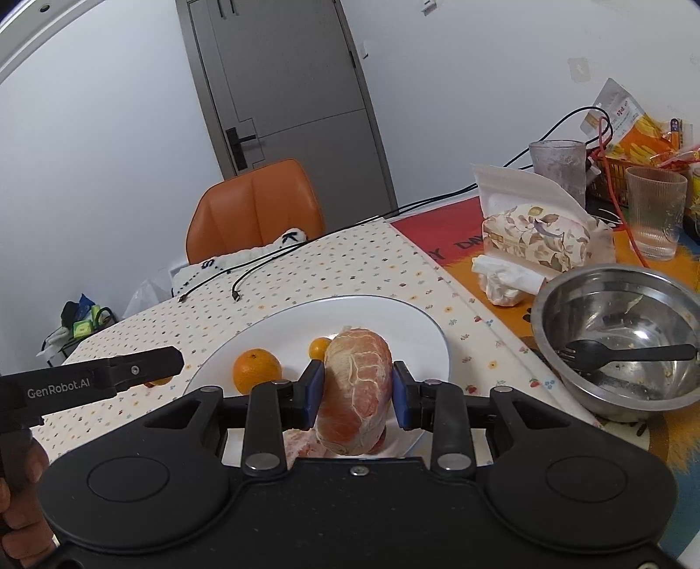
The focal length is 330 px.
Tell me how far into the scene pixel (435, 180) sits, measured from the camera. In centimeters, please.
Approx. 133.6 cm
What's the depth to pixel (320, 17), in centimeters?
Approx. 134.6 cm
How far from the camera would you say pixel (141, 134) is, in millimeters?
Approx. 1331 mm
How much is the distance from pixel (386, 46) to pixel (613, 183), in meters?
Approx. 1.237 m
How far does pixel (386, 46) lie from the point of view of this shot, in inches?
Approx. 46.0 in
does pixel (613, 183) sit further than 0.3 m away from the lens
Yes
